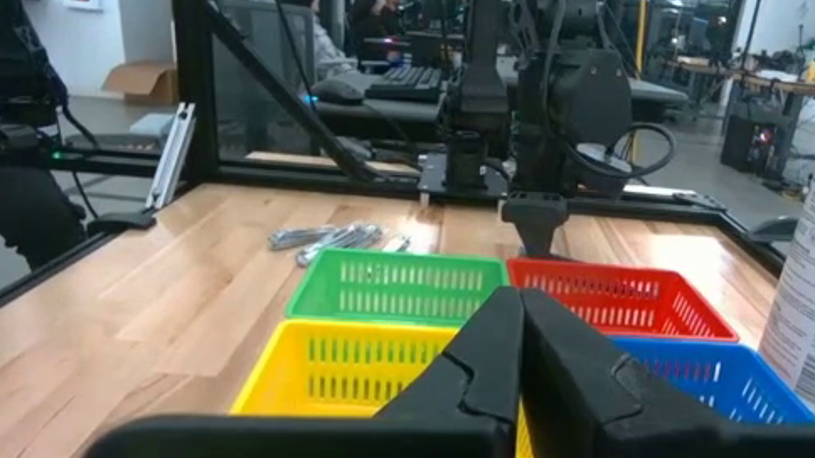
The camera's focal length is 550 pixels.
Should the end effector go left or right so it's aligned with the green tray located at column 366, row 287?

left

Estimate depth: the red tray located at column 635, row 302. (in cm) Number only.

47.0

how far ahead along the gripper direction is the green tray located at column 366, row 287
(in cm) Number only.

30.6

Which way should the end effector shift to line up with the red tray located at column 635, row 302, left or right?

right

